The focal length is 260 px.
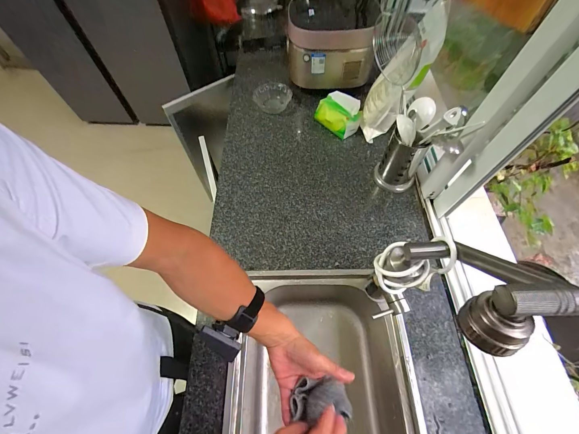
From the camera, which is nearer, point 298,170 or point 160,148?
point 298,170

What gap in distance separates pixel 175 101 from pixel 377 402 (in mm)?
1187

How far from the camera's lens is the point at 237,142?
879 mm

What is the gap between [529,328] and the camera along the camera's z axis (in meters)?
0.229

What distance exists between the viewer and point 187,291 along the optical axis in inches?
14.31

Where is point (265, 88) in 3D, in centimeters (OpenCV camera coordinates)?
(-9.0, -47.0, 95.3)

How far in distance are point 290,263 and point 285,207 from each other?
0.546 ft

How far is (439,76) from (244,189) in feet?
2.585

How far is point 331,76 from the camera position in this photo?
2.907 feet

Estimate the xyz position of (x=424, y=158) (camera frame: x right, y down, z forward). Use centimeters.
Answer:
(36.2, -15.7, 69.4)

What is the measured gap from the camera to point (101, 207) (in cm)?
25.8

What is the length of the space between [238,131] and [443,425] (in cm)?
93.7

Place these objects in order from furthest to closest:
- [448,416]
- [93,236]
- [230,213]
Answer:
[230,213]
[448,416]
[93,236]

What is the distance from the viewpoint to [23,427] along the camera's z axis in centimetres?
17.4

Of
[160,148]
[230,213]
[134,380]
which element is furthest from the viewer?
[160,148]

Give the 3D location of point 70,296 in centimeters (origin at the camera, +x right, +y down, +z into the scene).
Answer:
(-19.3, 7.0, 22.8)

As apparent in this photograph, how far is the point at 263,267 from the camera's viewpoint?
2.110ft

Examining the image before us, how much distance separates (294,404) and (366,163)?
2.118ft

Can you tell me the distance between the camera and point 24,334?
18.9 cm

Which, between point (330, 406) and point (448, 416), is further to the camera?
point (448, 416)

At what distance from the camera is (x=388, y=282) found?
47.1 cm

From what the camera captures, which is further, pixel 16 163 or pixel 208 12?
pixel 208 12

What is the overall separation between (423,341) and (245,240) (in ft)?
1.553
